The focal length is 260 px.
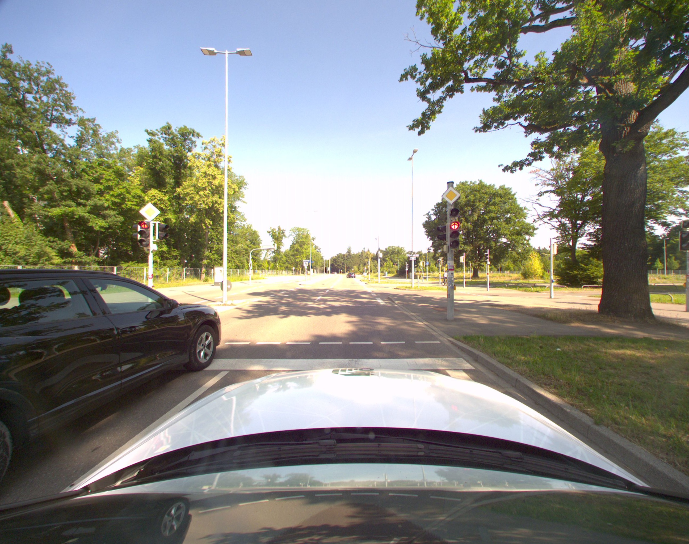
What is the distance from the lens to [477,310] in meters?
9.74

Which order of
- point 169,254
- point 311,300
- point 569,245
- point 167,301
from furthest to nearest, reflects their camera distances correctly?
1. point 169,254
2. point 569,245
3. point 311,300
4. point 167,301

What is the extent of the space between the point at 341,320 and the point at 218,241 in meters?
45.7

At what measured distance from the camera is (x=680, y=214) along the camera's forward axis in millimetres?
20984

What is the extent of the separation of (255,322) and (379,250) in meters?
26.4

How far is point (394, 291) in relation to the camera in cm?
2046

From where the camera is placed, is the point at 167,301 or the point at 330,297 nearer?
the point at 167,301

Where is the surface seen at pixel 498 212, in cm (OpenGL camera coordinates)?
(2848, 1100, -4915)

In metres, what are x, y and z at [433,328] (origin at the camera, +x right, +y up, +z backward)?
(2.23, -1.51, -6.80)

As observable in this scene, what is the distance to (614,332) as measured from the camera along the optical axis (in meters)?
6.08

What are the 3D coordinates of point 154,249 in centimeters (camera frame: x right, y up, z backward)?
(-2455, 264, -3254)

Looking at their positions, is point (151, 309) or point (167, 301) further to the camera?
point (167, 301)

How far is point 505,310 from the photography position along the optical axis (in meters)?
9.57

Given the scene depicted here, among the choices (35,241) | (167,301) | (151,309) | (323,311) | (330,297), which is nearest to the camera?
(151,309)

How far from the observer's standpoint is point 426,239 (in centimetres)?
5554

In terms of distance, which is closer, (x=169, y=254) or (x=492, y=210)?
(x=169, y=254)

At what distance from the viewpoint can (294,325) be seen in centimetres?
739

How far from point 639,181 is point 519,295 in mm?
11082

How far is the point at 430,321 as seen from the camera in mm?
7690

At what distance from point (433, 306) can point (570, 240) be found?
19.5 meters

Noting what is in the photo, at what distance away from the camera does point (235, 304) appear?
1221 centimetres

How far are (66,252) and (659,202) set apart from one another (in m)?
47.8

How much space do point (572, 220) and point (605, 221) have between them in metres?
19.5
